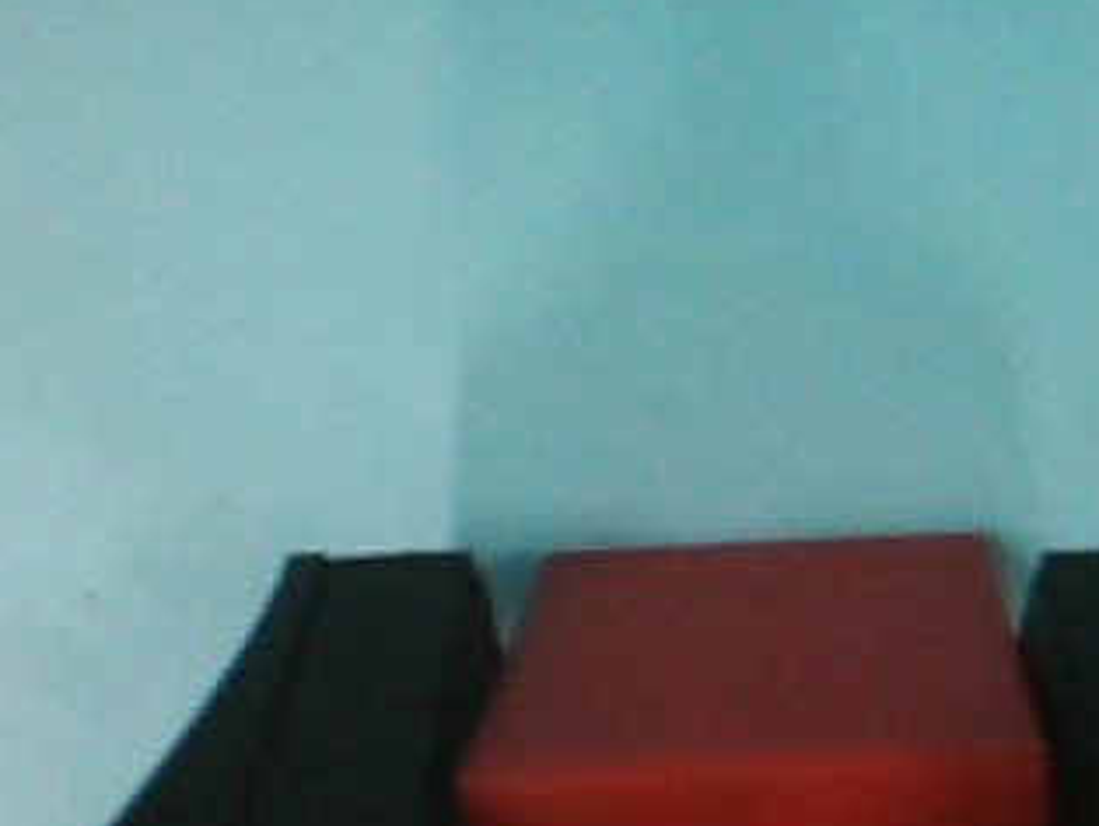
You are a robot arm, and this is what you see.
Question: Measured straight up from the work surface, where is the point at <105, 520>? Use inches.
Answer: Its height is 0.0 inches.

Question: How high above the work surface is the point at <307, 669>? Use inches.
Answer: It's 1.5 inches up.

